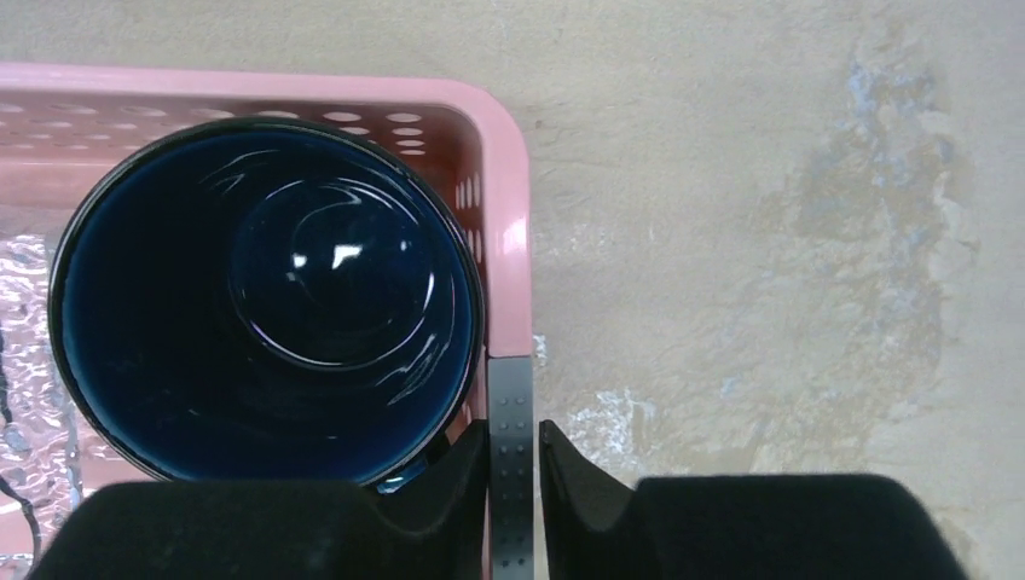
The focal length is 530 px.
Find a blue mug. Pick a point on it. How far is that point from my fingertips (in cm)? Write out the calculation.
Where the fingertips would meet: pixel (513, 426), depth ≈ 14.6 cm
Blue mug: pixel (260, 303), depth ≈ 17.9 cm
Ahead = object depth − fingertip depth = 17.9 − 14.6 = 3.3 cm
Right of the fingertips ≈ -8.7 cm
Down from the fingertips ≈ -3.4 cm
Straight-line distance = √(ahead² + right² + down²) = √(3.3² + (-8.7)² + (-3.4)²) = 9.9 cm
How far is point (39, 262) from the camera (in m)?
0.183
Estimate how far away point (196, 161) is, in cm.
12.5
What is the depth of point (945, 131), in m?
0.233
